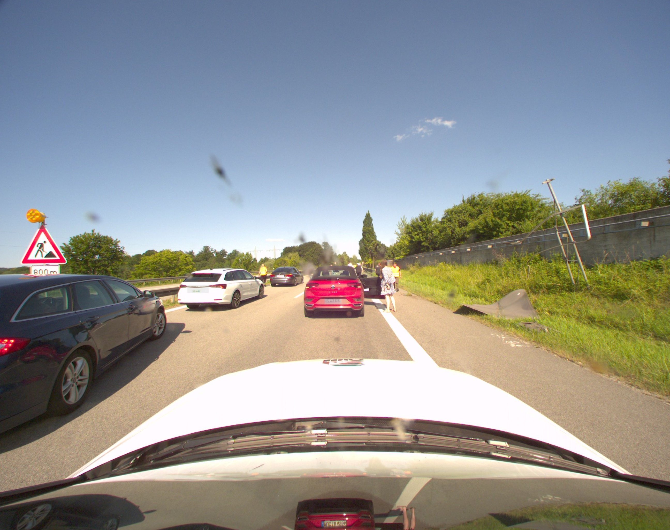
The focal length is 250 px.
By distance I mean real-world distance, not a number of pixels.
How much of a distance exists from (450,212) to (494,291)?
1227cm

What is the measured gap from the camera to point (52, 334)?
8.12ft

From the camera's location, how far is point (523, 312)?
7762 mm

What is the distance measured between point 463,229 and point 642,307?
1473cm

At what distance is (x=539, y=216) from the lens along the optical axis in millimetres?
15354

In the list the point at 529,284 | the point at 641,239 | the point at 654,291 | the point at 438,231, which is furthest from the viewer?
the point at 438,231

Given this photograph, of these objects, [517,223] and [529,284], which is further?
[517,223]

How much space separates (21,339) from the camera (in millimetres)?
2190

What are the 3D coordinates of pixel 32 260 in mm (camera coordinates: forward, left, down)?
(6673, 8186, -65)

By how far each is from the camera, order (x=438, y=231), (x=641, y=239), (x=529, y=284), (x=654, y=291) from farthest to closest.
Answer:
(x=438, y=231), (x=529, y=284), (x=641, y=239), (x=654, y=291)

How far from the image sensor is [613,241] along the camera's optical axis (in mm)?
8081

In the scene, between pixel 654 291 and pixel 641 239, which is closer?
pixel 654 291

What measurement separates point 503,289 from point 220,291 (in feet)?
36.7

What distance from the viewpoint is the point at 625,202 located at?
8867 millimetres

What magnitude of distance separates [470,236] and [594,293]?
11878 mm

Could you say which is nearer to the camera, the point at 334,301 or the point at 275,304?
the point at 334,301

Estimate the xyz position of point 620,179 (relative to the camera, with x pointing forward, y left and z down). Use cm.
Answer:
(925, -1036, -305)

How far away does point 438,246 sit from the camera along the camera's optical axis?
28.0 m

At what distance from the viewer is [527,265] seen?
35.9ft

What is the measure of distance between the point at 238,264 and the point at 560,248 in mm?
72592

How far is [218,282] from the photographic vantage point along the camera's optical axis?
8388 millimetres

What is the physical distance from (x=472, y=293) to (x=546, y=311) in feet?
13.8

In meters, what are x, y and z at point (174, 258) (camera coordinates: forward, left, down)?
(41.25, 27.11, -0.87)
